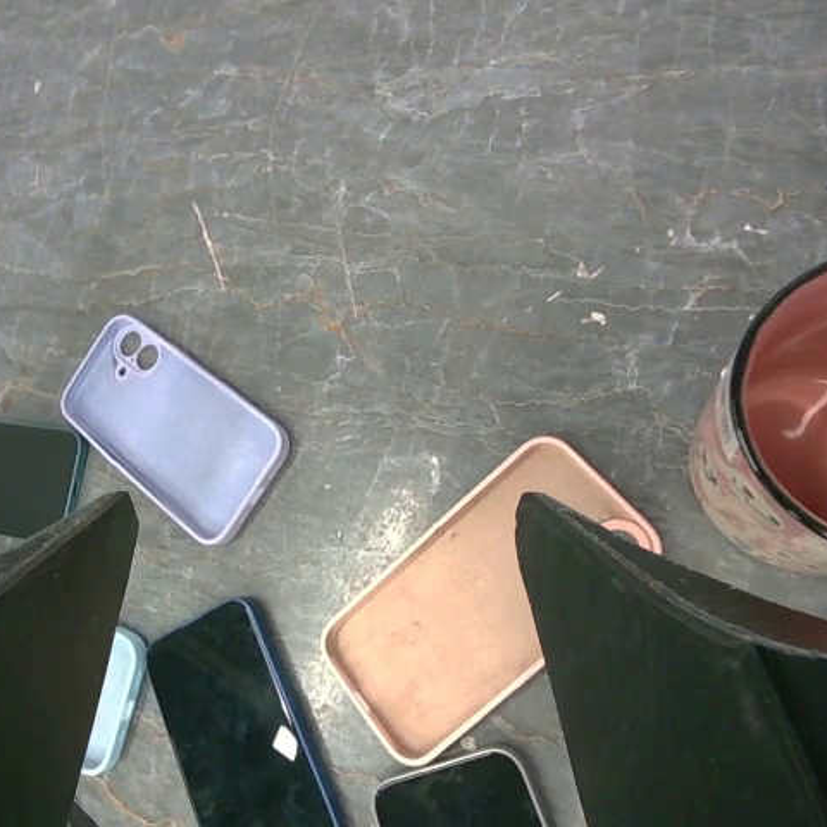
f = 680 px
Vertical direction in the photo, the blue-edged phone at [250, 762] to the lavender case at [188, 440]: up.
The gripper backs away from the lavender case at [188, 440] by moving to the right.
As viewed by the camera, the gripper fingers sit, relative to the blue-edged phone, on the right.
